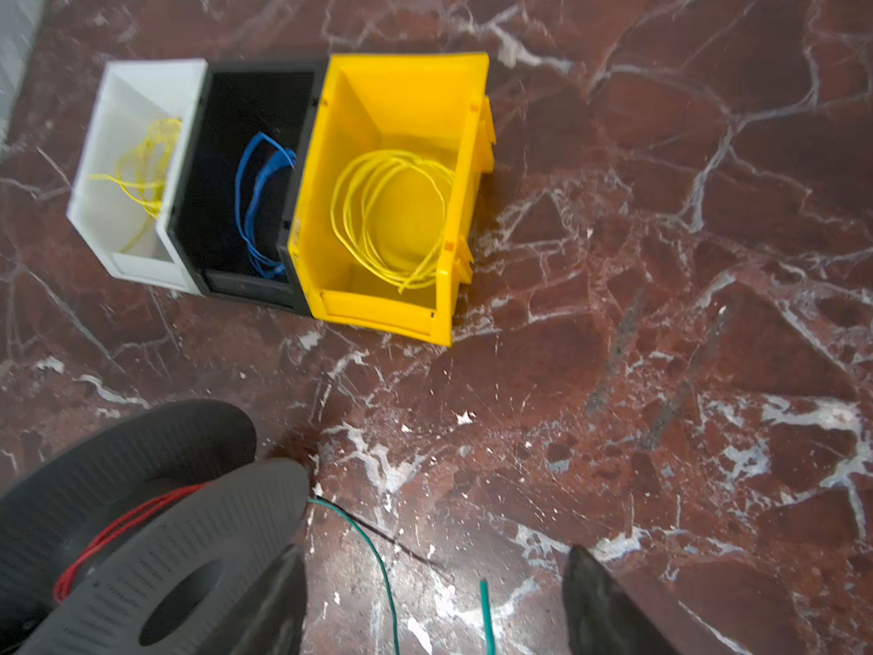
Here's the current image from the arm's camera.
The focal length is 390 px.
Which way should the camera pan to bring the black bin seen at 259,97 to the middle of the frame: right or left?
left

Say the black bin seen at 259,97 is blown leftward. Does it drift toward the edge or the middle of the image?
the edge

